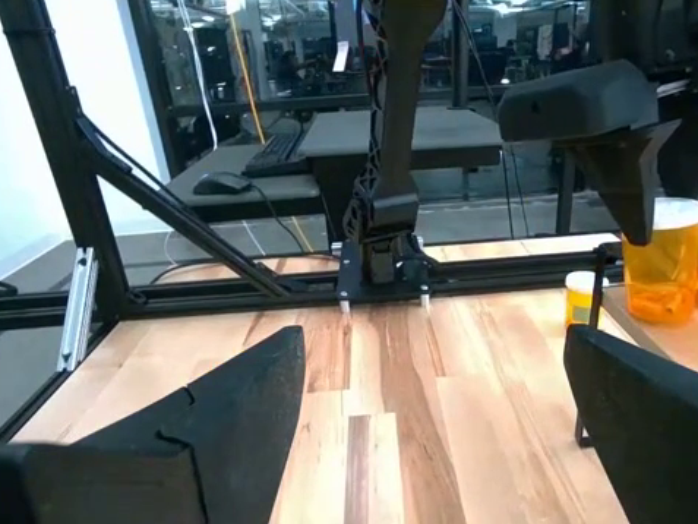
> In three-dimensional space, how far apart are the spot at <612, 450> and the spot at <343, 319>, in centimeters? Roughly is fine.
Somewhere around 52 centimeters.
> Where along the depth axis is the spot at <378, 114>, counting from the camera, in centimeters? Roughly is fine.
The spot at <378, 114> sits about 52 centimeters away.
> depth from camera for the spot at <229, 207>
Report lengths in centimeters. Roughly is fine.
Depth: 95 centimeters.
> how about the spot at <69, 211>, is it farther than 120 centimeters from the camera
No
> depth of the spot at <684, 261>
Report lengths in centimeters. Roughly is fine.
It's roughly 26 centimeters from the lens.
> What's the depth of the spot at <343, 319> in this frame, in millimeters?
Roughly 598 millimeters.
